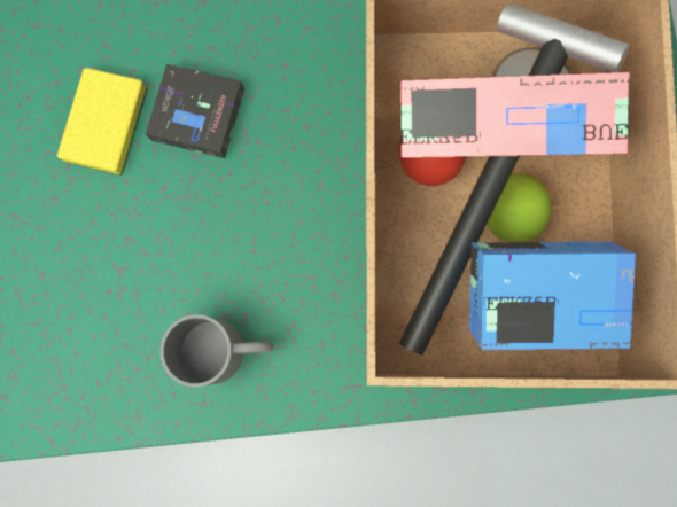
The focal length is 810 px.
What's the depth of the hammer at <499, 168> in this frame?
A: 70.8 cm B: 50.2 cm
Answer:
A
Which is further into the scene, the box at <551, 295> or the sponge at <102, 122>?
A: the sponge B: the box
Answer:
A
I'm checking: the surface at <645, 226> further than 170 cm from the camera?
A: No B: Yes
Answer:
A
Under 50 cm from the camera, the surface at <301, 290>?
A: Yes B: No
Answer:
B
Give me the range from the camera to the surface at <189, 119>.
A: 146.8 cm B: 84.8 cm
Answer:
B
